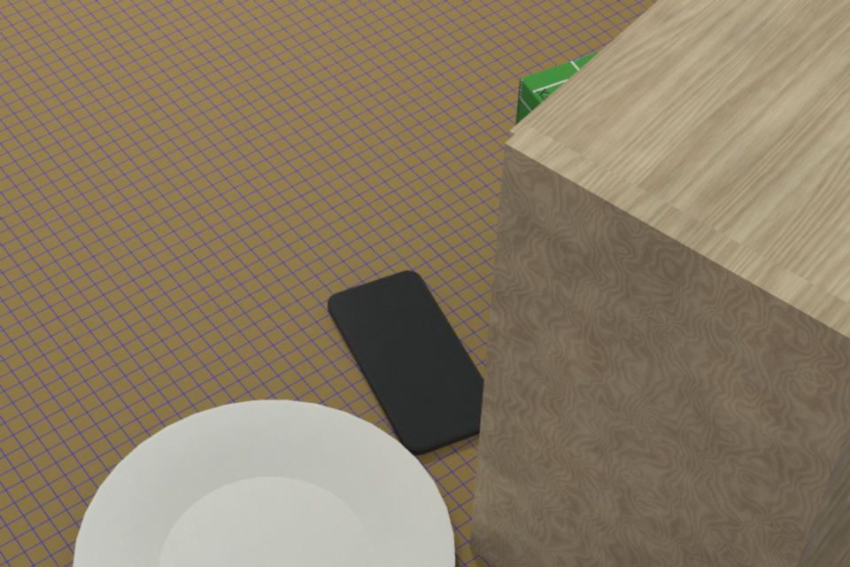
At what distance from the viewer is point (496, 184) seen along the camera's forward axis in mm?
1212

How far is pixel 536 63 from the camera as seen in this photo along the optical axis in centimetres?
130.3

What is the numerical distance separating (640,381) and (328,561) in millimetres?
288

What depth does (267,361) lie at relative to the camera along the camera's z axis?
43.17 inches

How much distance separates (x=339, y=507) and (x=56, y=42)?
0.502 m

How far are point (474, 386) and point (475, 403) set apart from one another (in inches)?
0.55

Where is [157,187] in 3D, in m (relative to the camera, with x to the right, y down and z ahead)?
(-0.197, -0.071, 1.201)

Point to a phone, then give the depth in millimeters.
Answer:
[411,361], 1089 millimeters

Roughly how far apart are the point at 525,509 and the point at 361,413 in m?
0.176

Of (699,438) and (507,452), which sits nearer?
(699,438)

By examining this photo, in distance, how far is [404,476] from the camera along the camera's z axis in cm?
101.8

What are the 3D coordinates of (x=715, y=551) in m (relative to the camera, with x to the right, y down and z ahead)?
(0.148, 0.136, 0.831)

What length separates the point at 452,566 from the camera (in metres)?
0.972

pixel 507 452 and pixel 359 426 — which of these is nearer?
pixel 507 452

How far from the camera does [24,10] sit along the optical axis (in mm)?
1330

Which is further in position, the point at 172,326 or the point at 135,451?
the point at 172,326

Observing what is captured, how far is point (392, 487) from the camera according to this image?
1016 mm

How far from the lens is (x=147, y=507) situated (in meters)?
1.005
